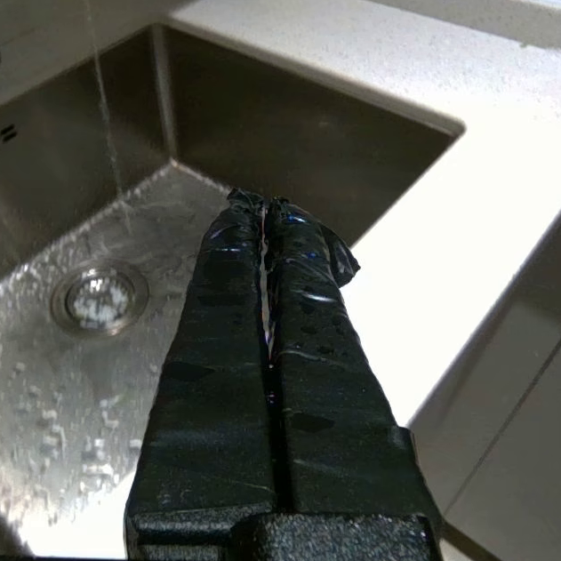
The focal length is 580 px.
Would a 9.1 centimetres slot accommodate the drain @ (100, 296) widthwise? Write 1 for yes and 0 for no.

0

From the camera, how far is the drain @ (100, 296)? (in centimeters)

The depth is 67.9 centimetres.

